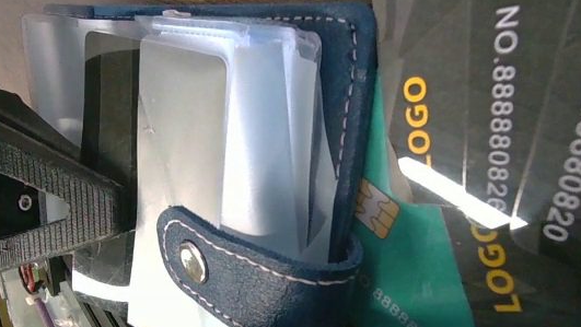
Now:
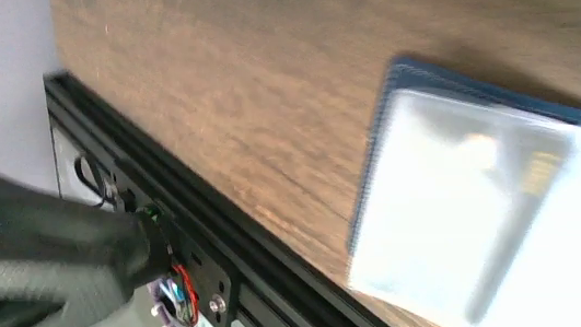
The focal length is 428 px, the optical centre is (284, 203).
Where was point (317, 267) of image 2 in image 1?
hidden
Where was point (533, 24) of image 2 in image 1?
out of view
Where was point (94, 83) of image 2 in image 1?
out of view
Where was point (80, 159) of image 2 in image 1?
out of view
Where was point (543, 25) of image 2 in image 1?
out of view
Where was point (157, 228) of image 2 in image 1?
out of view
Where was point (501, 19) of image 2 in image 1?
out of view
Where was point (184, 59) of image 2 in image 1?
out of view
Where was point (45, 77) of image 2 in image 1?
out of view
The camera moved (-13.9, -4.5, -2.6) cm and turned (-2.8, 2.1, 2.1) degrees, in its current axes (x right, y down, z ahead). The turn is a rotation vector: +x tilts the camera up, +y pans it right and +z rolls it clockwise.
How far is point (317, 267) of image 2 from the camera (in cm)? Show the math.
In image 1: hidden, so can't triangulate
Depth ≈ 25.8 cm
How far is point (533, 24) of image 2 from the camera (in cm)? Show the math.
In image 1: out of view, so can't triangulate
Depth ≈ 14.1 cm
